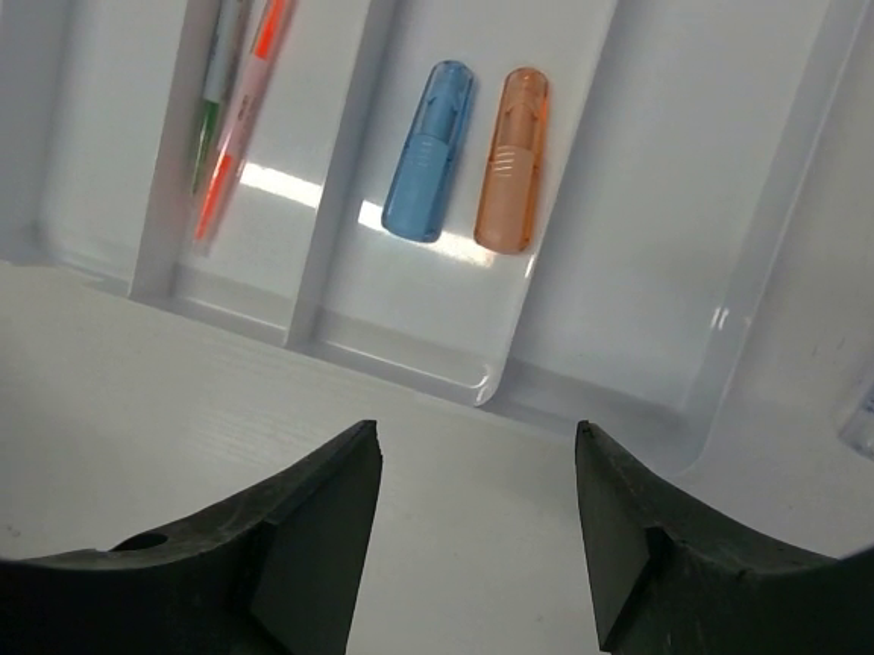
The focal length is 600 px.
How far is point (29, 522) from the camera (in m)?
0.34
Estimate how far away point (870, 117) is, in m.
0.28
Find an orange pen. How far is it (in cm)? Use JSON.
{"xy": [245, 129], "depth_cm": 29.3}
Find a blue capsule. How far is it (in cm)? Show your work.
Pixel: (430, 150)
Endpoints: (406, 239), (454, 60)
Apparent span = √((454 − 406)² + (239 − 60)²) = 185 px
Physical span ≈ 8.6 cm
Depth = focal length × physical span / apparent span = 600 × 8.6 / 185 = 27.9 cm
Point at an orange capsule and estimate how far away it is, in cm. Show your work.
Pixel: (512, 158)
Endpoints: (500, 252), (531, 66)
Apparent span = √((531 − 500)² + (252 − 66)²) = 189 px
Physical span ≈ 8.7 cm
Depth = focal length × physical span / apparent span = 600 × 8.7 / 189 = 27.6 cm
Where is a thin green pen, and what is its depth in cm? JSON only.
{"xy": [211, 115], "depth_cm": 29.0}
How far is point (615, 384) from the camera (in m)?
0.31
